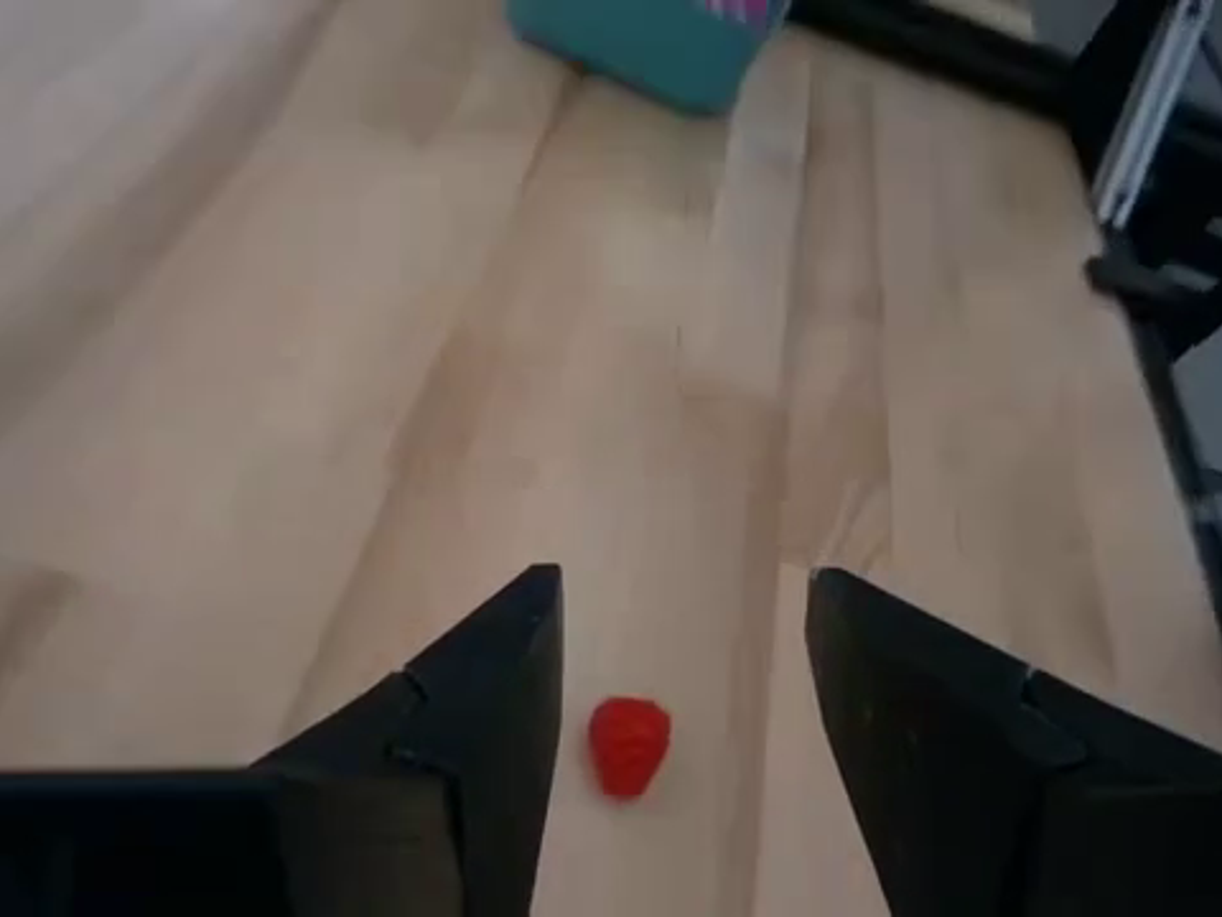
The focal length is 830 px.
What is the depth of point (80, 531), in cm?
24.1
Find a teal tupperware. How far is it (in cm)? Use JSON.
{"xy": [673, 49], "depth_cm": 43.1}
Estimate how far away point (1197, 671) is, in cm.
32.3
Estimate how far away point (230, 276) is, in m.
0.311
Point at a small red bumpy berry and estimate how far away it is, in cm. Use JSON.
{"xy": [630, 729], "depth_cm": 23.3}
